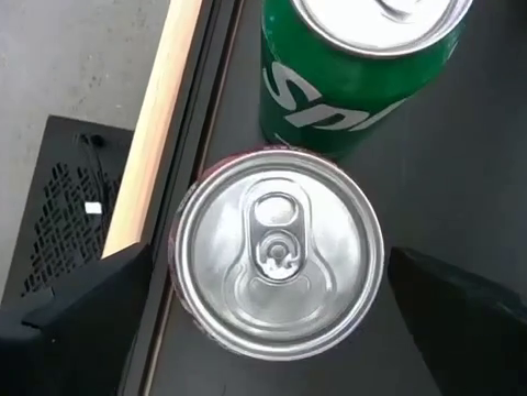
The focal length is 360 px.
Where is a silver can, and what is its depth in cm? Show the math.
Location: (277, 241)
Edge pixels: (251, 153), (302, 358)
Size in the image = sqrt((302 - 251)^2 + (358 - 153)^2) = 211 px
Actual size ≈ 5.0 cm
Distance = focal length * actual size / size in the image = 360 * 5.0 / 211 = 8.5 cm
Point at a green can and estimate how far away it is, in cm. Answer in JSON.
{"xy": [355, 53], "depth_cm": 9.5}
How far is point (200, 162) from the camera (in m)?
0.213
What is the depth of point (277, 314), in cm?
8.4
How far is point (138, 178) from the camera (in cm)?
20.1
